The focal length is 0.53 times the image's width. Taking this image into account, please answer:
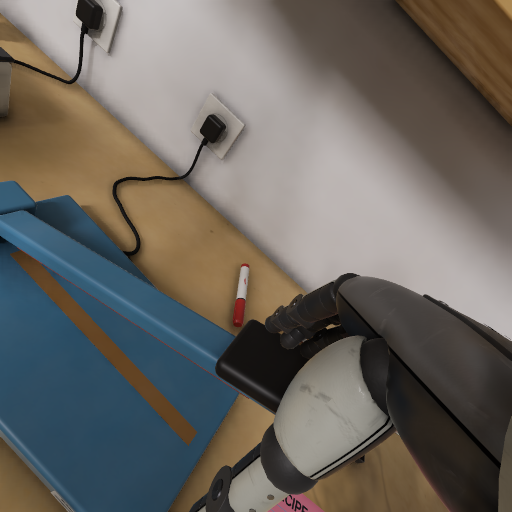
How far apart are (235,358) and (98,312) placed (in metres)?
0.211

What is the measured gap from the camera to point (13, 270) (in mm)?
298

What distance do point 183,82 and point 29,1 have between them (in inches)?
13.84

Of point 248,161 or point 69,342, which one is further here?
point 248,161

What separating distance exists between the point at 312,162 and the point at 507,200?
310 millimetres

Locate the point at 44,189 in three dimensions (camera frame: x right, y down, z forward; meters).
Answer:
(-0.304, -0.096, 0.407)

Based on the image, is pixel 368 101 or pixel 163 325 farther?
pixel 368 101

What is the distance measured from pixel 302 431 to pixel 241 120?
0.538 metres

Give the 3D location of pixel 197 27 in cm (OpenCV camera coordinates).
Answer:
(-9.8, -38.1, 47.2)

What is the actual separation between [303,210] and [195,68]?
32.2 cm

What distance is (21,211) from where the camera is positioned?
29.3 centimetres

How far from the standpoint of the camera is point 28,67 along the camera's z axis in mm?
529

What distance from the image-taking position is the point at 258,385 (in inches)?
7.18

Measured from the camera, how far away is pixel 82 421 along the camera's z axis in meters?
0.261

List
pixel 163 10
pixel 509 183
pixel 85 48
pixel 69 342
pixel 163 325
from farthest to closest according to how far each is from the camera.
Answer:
pixel 85 48
pixel 163 10
pixel 509 183
pixel 69 342
pixel 163 325

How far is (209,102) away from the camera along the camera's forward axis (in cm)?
51.6

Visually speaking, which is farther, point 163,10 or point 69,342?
point 163,10

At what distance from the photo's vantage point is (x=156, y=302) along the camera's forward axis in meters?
0.238

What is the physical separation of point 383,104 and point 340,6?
14.6 centimetres

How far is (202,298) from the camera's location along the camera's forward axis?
0.463 m

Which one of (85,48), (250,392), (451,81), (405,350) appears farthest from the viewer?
(85,48)

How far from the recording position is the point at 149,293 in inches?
9.62

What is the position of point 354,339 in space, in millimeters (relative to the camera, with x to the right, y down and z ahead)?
(26, 22, 76)
